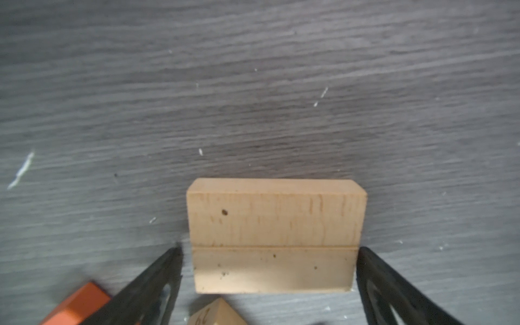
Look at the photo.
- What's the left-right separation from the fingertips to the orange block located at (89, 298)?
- The side-to-side move that centers the gripper on the orange block located at (89, 298) is 0.089 m left.
